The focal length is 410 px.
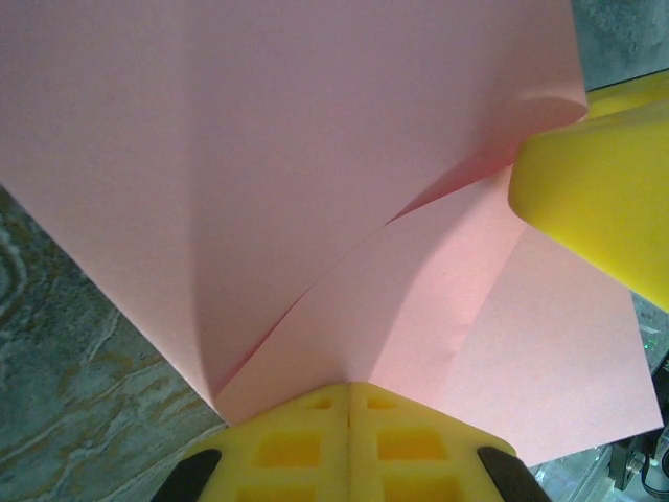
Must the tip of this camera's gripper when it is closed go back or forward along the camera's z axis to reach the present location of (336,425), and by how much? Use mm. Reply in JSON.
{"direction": "back", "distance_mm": 22}

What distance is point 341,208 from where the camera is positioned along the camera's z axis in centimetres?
7.7

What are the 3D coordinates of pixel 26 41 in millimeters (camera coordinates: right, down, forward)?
(-34, -23, 44)

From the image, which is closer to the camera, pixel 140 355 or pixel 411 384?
pixel 140 355

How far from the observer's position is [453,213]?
0.10m

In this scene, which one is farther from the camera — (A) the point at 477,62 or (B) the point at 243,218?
(A) the point at 477,62

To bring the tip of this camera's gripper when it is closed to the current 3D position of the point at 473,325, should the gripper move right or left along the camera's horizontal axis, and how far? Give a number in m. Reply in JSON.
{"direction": "right", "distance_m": 0.034}

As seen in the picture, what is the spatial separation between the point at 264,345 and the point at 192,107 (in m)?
0.04

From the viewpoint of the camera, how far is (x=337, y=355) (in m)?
0.09

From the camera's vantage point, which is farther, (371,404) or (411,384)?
(411,384)

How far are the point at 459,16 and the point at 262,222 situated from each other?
5.6 cm

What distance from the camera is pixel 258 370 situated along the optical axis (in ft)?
0.25

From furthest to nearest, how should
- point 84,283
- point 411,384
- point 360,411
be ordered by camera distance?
point 411,384 → point 360,411 → point 84,283

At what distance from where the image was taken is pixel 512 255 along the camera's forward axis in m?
0.11

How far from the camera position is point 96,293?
0.183 ft

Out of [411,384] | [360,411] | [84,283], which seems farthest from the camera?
[411,384]

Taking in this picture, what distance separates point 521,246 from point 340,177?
58 millimetres

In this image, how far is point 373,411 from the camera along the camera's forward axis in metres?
0.07

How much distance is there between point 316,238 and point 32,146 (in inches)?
1.69

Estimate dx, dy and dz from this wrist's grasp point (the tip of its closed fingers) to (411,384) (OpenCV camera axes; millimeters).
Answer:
(17, -2, 10)

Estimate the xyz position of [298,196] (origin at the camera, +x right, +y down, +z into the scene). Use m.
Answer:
(-0.007, -0.009, 0.070)

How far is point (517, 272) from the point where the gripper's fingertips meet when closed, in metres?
0.06

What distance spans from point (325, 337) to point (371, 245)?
0.068 ft

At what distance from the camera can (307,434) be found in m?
0.07

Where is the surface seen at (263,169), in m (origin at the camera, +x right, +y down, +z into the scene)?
(-0.012, -0.013, 0.065)

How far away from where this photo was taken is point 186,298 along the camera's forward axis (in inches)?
2.49
